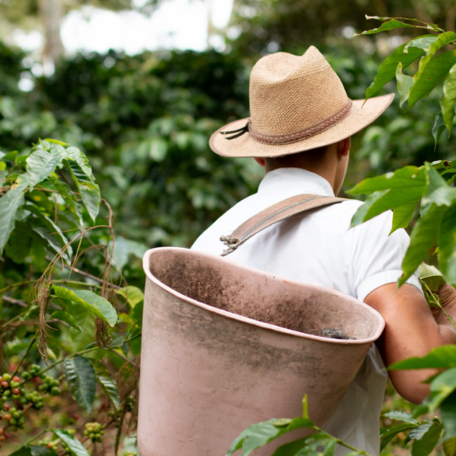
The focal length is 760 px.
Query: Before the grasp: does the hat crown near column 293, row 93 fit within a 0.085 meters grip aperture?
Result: No.
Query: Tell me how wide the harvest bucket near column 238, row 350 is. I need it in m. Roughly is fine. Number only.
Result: 0.4
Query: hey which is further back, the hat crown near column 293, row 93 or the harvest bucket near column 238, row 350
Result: hat crown
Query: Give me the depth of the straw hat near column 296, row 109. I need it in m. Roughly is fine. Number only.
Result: 1.4
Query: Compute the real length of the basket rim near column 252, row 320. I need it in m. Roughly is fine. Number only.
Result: 0.3
